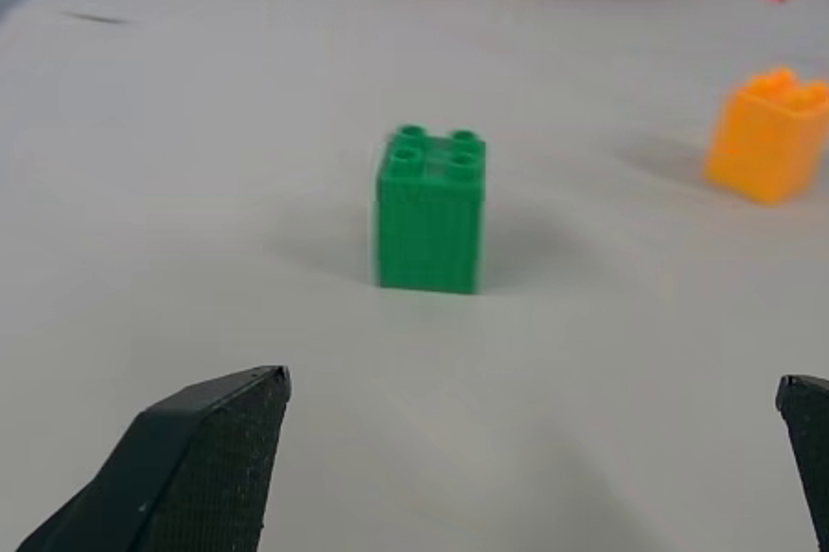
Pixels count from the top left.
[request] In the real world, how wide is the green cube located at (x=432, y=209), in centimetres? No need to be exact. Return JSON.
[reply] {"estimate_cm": 3}
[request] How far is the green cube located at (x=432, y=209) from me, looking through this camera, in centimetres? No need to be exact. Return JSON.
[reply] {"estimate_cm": 20}
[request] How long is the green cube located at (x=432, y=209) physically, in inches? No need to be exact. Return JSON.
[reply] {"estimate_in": 2}
